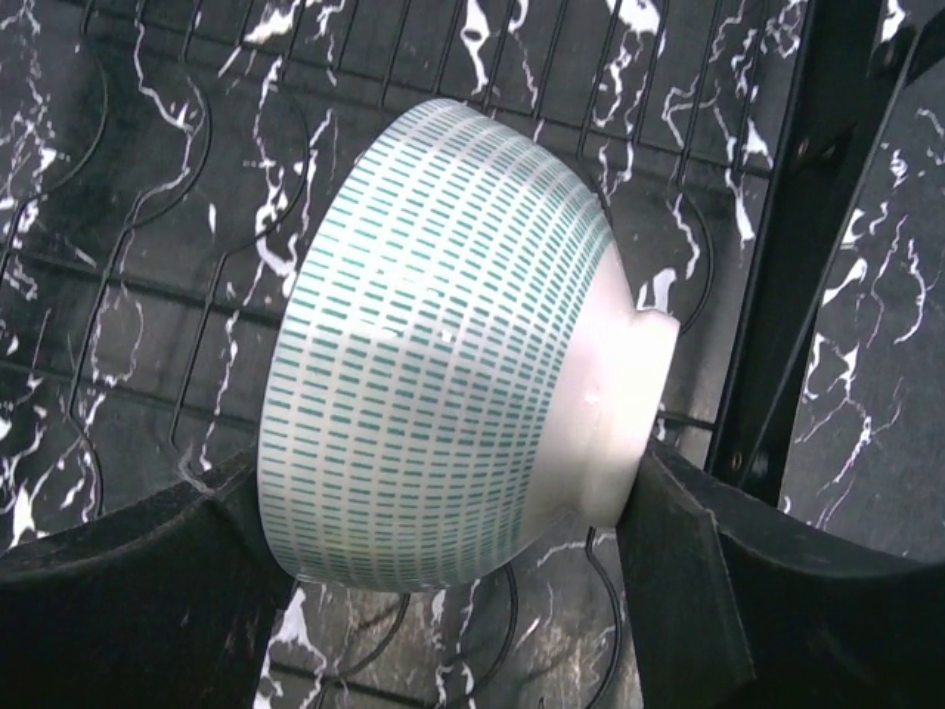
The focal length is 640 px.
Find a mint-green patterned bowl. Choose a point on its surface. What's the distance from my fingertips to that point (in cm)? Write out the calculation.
Where the fingertips would meet: at (460, 437), depth ≈ 14.9 cm
Mint-green patterned bowl: at (468, 365), depth ≈ 10.0 cm
Ahead = object depth - fingertip depth = 10.0 - 14.9 = -4.9 cm
Right of the fingertips ≈ 0.4 cm
Down from the fingertips ≈ -1.7 cm
Total distance = sqrt(ahead^2 + right^2 + down^2) = sqrt((-4.9)^2 + 0.4^2 + (-1.7)^2) = 5.2 cm
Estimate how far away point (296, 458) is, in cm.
10.2
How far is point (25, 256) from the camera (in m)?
0.235
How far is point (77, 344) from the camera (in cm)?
23.2
